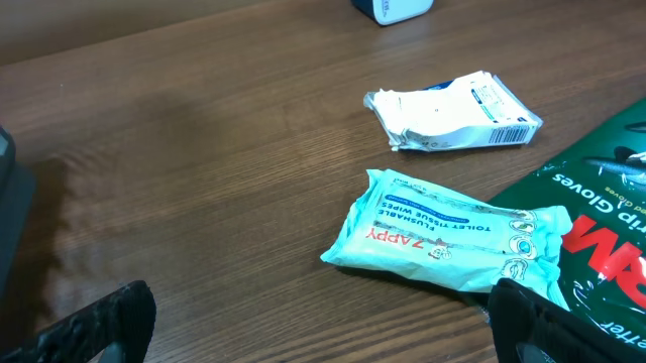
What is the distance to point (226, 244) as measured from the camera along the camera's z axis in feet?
0.76

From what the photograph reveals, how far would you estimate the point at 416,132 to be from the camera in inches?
9.65

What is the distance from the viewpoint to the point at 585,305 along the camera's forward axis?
0.556ft

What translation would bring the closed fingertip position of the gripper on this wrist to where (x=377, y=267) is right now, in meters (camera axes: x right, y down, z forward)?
(0.031, 0.015, 0.092)

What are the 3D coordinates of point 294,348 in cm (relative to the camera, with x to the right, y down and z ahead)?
(-1.7, 9.3, 18.3)

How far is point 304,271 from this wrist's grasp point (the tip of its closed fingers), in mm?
120

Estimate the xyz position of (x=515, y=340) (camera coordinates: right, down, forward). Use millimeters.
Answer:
(47, 39, 80)

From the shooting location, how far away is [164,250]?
0.23 meters

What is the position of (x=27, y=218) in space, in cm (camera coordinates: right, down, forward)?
(-24.7, 3.0, 27.0)

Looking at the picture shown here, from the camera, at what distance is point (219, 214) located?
0.822ft

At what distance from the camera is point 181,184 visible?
0.28 meters

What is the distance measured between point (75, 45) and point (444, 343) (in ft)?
1.99

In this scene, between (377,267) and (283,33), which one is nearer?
(377,267)

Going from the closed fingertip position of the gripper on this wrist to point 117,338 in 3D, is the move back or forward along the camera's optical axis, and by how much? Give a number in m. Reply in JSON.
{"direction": "back", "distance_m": 0.018}

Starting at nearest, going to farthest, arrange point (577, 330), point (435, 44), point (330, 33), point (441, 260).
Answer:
point (577, 330)
point (441, 260)
point (435, 44)
point (330, 33)

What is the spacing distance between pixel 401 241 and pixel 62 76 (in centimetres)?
49.4

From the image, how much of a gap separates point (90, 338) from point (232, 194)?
19.7 cm

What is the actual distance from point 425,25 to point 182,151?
0.33m

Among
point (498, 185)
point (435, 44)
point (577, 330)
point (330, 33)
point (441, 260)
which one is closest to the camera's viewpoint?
point (577, 330)

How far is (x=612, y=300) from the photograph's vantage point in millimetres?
169

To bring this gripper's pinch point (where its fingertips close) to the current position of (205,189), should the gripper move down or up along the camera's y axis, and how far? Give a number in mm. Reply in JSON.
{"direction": "up", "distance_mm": 28}

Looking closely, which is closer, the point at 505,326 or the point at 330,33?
the point at 505,326

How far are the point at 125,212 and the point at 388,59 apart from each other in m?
0.30

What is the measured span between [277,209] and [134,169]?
0.481 feet

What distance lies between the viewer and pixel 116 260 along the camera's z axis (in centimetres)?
23.4

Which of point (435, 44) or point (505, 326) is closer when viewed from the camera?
point (505, 326)

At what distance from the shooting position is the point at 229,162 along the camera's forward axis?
28.6cm
